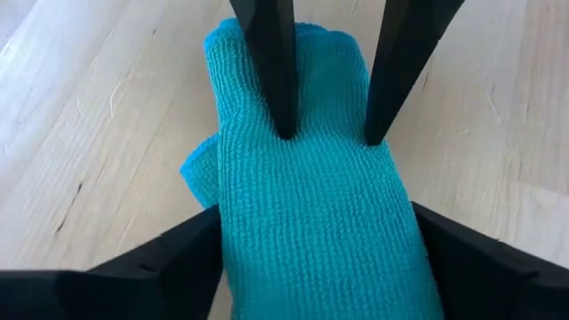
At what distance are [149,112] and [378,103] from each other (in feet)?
0.317

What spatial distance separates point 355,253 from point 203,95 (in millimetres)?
93

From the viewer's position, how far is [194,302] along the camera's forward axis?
0.234 feet

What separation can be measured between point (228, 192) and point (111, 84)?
0.296ft

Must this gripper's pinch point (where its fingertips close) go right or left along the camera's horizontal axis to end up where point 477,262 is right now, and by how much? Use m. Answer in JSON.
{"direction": "right", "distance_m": 0.033}

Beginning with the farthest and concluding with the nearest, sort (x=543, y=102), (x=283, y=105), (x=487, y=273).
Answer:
(x=543, y=102), (x=283, y=105), (x=487, y=273)

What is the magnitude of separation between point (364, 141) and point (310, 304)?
0.168ft

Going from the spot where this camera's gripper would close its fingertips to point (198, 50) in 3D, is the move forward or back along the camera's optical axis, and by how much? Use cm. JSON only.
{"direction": "forward", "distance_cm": 2.6}

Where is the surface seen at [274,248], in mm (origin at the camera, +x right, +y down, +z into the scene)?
(-3, 23, 78)

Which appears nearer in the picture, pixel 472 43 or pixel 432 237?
pixel 432 237

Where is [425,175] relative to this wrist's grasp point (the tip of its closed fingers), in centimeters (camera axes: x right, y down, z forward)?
(4.4, -1.4, 0.3)

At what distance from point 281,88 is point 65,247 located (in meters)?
0.108

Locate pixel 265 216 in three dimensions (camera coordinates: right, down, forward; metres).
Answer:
(-0.006, 0.015, 0.081)

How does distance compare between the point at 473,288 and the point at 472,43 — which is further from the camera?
the point at 472,43

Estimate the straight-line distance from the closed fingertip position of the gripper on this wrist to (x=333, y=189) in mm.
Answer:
27

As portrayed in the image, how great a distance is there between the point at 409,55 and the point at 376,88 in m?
0.012

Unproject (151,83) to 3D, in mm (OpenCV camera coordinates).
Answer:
(-61, -36, 129)

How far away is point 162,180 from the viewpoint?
0.117 metres

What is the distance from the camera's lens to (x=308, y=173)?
8.7cm

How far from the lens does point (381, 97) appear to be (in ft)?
0.261

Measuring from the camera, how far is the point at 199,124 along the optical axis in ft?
0.406

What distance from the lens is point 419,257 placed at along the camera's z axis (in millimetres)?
79

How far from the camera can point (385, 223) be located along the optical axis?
0.262ft

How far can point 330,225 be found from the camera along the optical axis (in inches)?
3.18

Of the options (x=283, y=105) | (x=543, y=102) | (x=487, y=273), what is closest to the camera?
(x=487, y=273)

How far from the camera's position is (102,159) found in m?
0.121

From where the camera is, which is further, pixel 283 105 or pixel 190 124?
pixel 190 124
